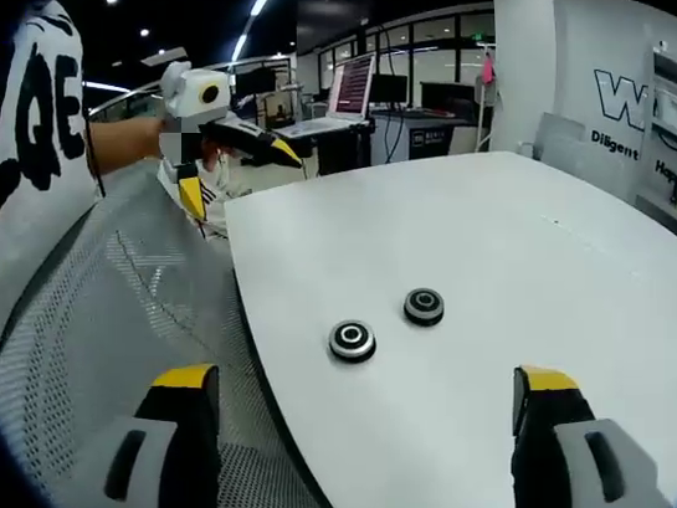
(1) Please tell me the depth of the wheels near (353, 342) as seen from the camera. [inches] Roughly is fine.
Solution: 9 inches
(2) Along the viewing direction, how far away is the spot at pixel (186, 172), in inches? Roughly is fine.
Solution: 10 inches
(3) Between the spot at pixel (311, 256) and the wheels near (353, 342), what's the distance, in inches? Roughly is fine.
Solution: 7 inches
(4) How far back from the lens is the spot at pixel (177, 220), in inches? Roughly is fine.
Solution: 12 inches
